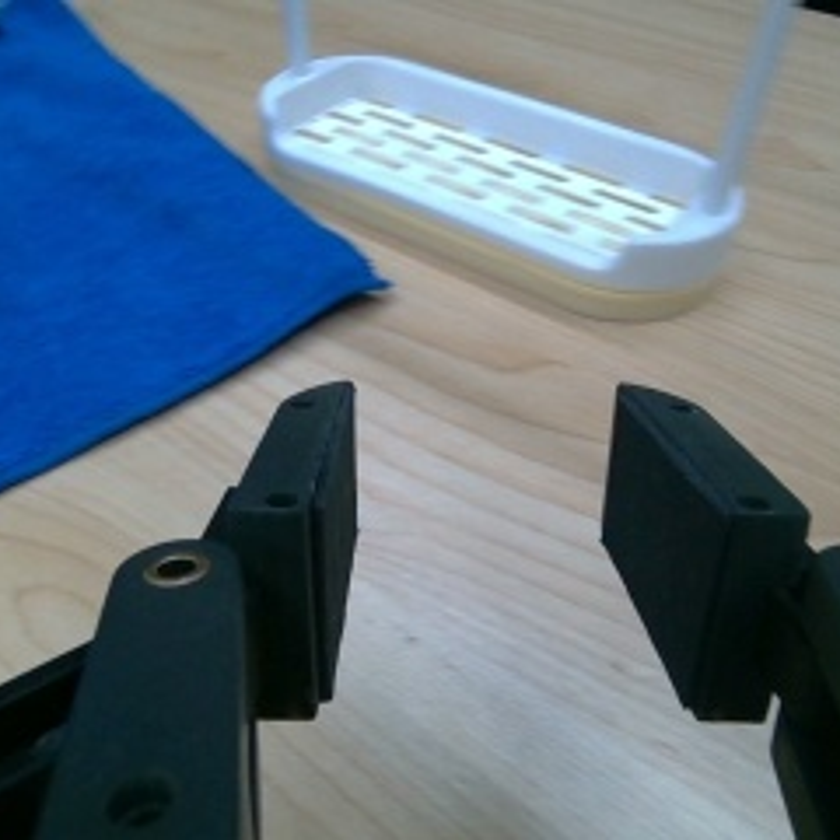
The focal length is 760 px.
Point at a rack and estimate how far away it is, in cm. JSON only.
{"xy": [505, 166], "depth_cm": 25.7}
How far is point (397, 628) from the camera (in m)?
0.153
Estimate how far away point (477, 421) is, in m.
0.193
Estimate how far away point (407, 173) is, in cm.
25.2
